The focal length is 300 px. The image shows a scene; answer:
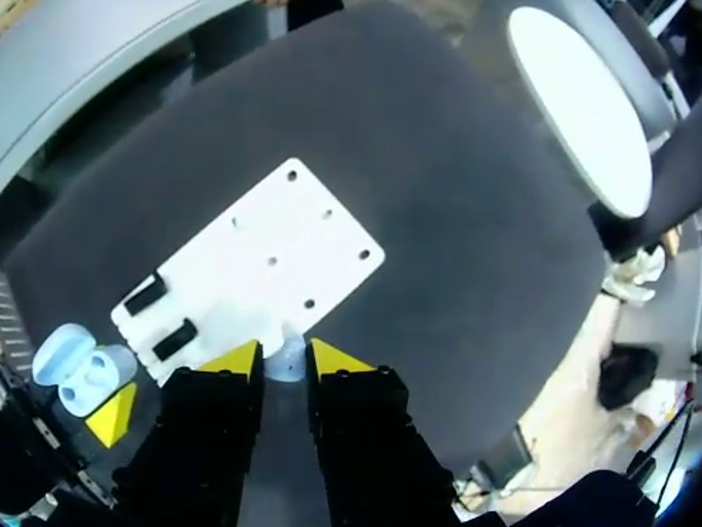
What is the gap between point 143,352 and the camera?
0.277 m

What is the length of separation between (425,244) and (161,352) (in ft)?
1.053

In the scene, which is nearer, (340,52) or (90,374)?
(90,374)

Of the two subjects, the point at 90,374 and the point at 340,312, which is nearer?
the point at 90,374

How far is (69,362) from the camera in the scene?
0.315 feet

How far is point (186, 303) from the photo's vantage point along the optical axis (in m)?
0.294

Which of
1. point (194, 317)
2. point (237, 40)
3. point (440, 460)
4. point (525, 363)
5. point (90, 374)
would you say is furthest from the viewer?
point (237, 40)

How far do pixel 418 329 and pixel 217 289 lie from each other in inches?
9.11

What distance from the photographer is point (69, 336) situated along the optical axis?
94 millimetres

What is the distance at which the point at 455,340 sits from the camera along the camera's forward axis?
351mm

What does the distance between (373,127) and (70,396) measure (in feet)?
1.341

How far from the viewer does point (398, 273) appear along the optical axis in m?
0.347

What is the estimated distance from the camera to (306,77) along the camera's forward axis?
0.359m

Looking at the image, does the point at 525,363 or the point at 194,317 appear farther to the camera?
the point at 525,363

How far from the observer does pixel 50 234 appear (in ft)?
0.866

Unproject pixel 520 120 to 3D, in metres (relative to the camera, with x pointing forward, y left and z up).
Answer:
(0.417, -0.302, 0.229)

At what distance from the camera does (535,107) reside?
0.481m

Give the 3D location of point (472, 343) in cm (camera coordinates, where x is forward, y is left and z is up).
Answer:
(35.5, -15.8, -10.3)

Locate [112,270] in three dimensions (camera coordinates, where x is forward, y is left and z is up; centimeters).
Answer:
(28.3, 28.6, -1.6)

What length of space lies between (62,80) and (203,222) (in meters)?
0.460

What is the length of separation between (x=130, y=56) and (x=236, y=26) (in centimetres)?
23.1

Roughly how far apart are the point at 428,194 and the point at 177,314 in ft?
1.082

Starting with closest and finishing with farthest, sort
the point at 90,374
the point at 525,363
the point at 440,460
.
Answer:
the point at 90,374 < the point at 440,460 < the point at 525,363
